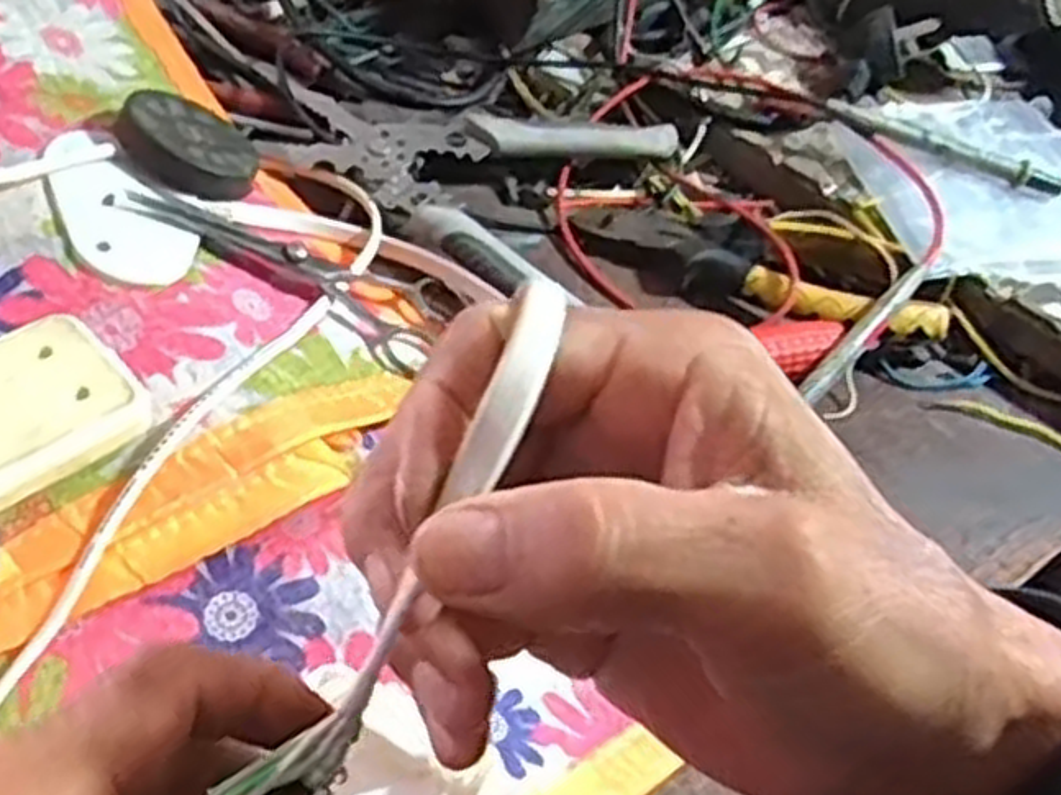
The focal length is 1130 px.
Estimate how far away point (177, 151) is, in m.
0.45
